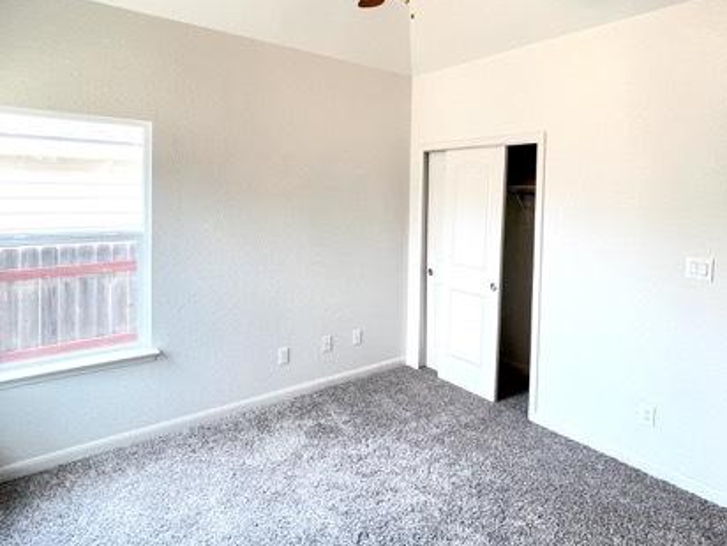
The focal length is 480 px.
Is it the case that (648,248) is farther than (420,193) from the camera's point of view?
No

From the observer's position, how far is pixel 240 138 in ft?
10.3

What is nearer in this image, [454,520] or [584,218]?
[454,520]

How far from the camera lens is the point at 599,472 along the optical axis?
282 cm

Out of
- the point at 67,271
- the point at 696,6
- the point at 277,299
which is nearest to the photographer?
the point at 696,6

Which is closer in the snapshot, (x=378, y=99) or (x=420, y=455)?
(x=420, y=455)

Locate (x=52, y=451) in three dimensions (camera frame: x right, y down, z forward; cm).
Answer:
(-171, 96, 276)

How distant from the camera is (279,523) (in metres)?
2.37

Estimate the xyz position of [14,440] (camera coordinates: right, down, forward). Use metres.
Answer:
(-1.84, 0.86, 2.65)

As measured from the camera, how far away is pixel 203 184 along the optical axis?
3.03 meters

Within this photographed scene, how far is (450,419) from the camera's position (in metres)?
3.42

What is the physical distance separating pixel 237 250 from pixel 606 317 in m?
2.39

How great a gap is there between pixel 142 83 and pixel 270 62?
88 cm

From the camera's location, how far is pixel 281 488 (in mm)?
2635

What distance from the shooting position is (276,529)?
2.34 metres

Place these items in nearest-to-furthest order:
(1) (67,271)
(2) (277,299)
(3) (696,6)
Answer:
1. (3) (696,6)
2. (1) (67,271)
3. (2) (277,299)

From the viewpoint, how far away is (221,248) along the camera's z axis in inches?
125

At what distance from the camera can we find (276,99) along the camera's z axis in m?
3.25

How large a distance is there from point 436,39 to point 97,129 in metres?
2.39

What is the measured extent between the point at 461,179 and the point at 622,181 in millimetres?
1291

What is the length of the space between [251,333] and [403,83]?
7.78 ft

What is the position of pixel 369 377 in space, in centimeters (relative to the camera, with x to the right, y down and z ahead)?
(5, 84, 410)

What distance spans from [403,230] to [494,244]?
0.88 m
